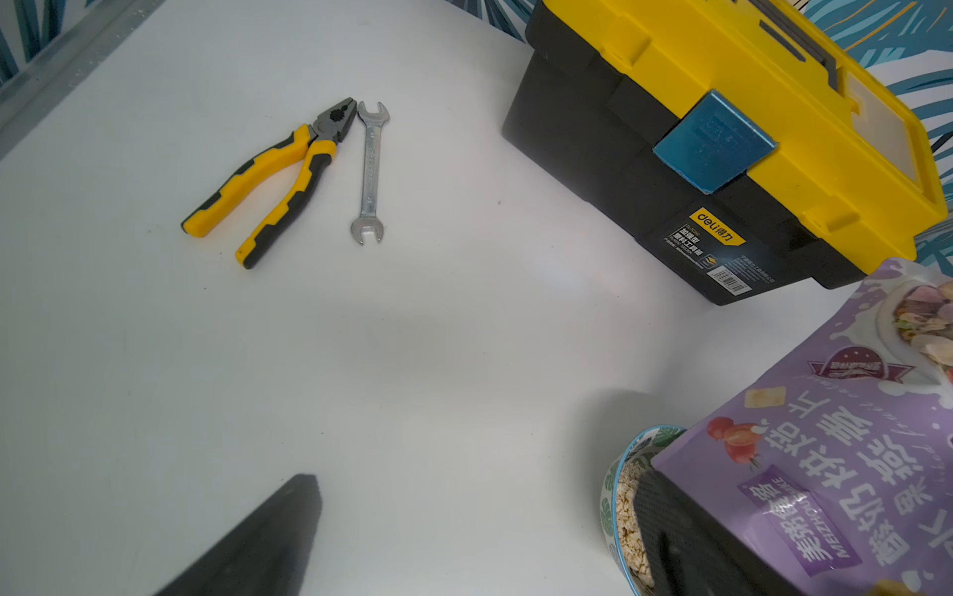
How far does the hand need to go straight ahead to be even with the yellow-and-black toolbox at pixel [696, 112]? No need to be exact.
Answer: The yellow-and-black toolbox at pixel [696, 112] is 0.23 metres ahead.
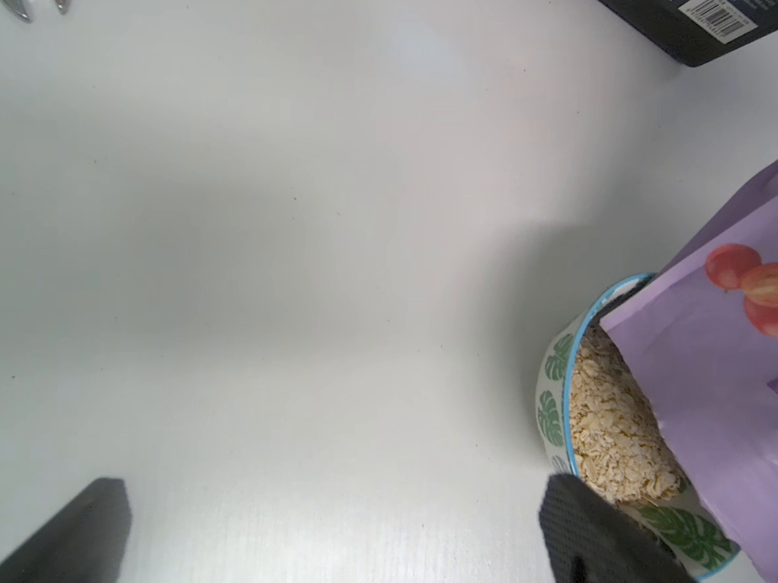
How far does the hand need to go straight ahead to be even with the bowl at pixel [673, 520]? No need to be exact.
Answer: The bowl at pixel [673, 520] is 0.07 metres ahead.
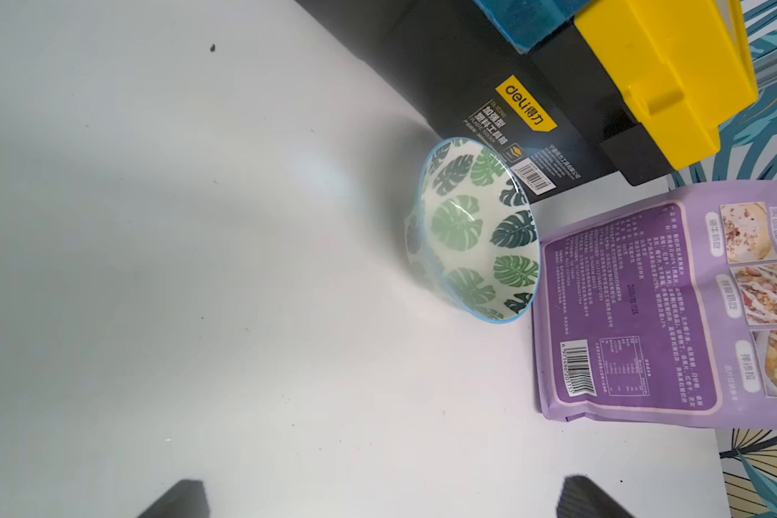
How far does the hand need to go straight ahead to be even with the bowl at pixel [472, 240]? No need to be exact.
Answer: The bowl at pixel [472, 240] is 0.23 metres ahead.
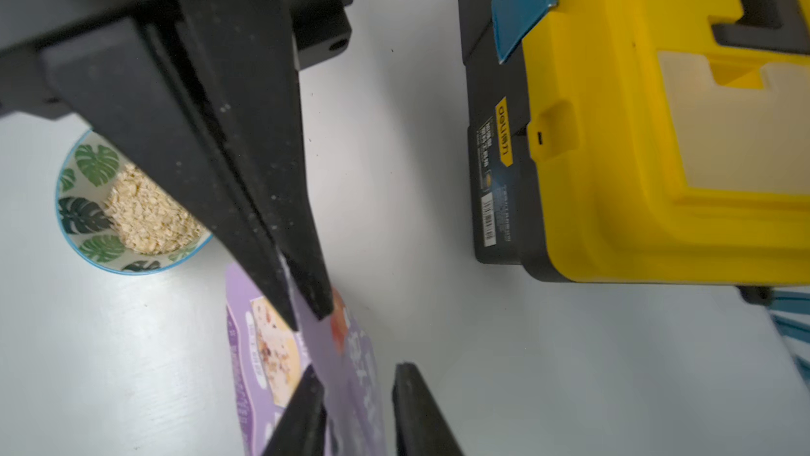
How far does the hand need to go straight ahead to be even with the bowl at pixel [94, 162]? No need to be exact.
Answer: The bowl at pixel [94, 162] is 0.17 metres ahead.
